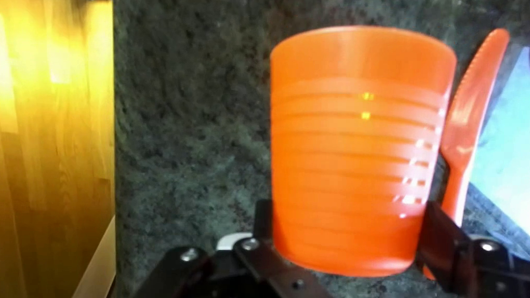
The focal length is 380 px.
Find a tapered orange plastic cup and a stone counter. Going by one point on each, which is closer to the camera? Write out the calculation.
Tapered orange plastic cup: at (357, 150), depth ≈ 12.6 cm
Stone counter: at (188, 124), depth ≈ 21.4 cm
Comparison: 12.6 < 21.4
Closer to the camera: tapered orange plastic cup
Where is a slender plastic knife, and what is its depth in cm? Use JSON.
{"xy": [466, 119], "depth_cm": 22.2}
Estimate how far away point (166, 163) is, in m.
0.23
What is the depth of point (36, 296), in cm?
151.4
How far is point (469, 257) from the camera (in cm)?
11.7
